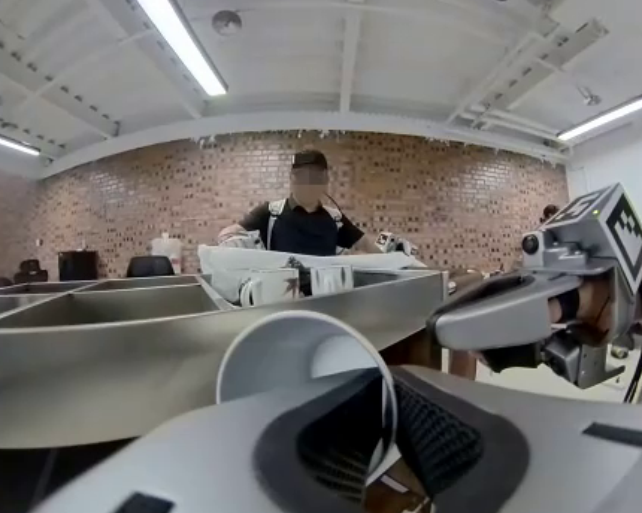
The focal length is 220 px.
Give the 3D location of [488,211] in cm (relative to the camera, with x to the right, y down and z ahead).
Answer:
(213.9, -60.8, 235.3)

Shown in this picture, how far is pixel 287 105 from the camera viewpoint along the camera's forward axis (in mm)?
2152

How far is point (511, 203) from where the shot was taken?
7.787 ft

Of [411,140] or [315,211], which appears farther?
[411,140]

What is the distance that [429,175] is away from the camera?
90.34 inches

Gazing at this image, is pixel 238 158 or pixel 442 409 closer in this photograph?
pixel 442 409

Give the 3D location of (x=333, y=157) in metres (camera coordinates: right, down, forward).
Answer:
(0.106, -1.025, 2.212)

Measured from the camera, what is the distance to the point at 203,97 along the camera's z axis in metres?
1.963

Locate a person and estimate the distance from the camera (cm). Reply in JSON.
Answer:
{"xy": [305, 216], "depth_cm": 103.9}

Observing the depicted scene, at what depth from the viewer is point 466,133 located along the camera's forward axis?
2.218 meters

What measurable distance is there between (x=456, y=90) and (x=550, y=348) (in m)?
2.704

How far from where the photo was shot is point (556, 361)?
97 millimetres

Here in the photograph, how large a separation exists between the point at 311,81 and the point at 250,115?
2.308ft

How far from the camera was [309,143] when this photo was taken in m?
2.165

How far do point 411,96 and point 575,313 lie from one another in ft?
8.701

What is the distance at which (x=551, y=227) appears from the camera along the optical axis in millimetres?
131

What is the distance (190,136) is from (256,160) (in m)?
0.774

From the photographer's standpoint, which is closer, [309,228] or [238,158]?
[309,228]
